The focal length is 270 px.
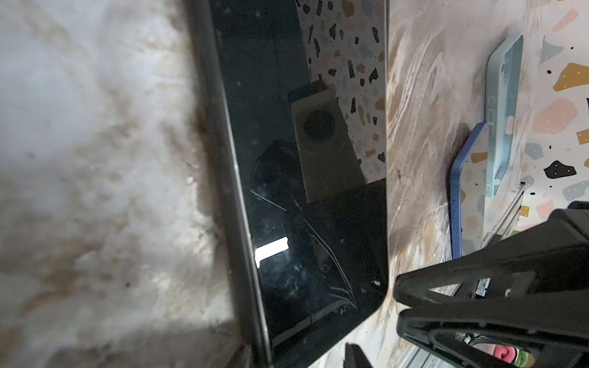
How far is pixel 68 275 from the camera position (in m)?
0.06

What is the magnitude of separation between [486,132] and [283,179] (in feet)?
0.78

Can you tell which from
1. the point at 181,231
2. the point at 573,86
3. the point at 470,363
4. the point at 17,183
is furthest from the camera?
the point at 573,86

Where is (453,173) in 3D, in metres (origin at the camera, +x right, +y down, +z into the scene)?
(0.126, -0.007, 0.216)

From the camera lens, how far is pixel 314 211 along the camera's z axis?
10.4 cm

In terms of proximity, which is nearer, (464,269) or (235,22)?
(235,22)

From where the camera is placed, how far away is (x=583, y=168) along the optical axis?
48.3cm

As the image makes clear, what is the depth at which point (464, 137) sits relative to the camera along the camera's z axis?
0.24m

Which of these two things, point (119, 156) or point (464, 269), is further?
point (464, 269)

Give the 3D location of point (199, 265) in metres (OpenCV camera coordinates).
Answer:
(-0.029, 0.024, 0.083)

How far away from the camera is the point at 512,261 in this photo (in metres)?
0.12

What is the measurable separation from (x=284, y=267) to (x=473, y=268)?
0.09 meters

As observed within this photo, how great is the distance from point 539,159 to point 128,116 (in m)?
0.69

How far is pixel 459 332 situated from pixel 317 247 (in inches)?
2.74

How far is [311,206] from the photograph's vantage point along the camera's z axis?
0.10 metres

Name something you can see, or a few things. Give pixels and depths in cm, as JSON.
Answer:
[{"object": "pale blue phone case", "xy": [503, 115], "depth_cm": 28.5}]

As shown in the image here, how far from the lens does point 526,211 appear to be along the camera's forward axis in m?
0.55

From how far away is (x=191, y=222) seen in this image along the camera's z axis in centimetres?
8.0
